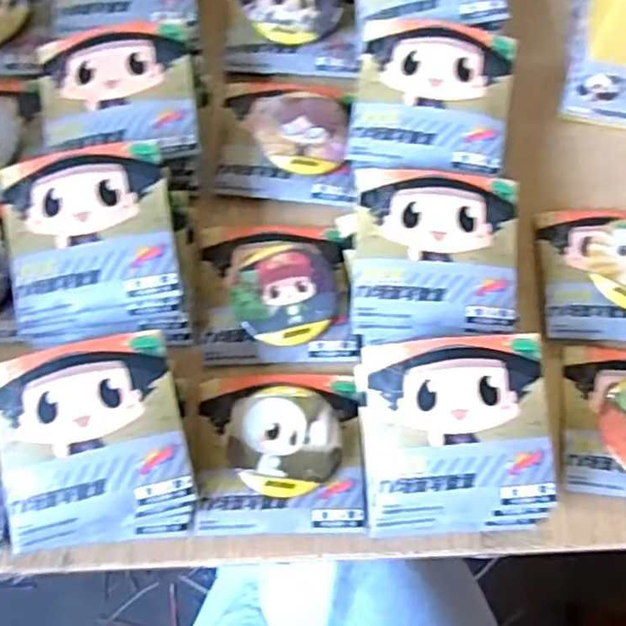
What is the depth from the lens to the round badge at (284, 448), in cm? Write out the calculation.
Edges: (226, 442), (343, 442)
Actual size across the view: about 5.9 cm
Size in pixels = 343 - 226 = 117 px
Focal length: about 670 px
Distance = focal length * actual size / size in pixels = 670 * 5.9 / 117 = 33.8 cm
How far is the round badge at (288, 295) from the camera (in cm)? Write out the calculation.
Edges: (228, 288), (348, 288)
Actual size across the view: about 6.5 cm
Size in pixels = 348 - 228 = 120 px
Distance = focal length * actual size / size in pixels = 670 * 6.5 / 120 = 36.3 cm
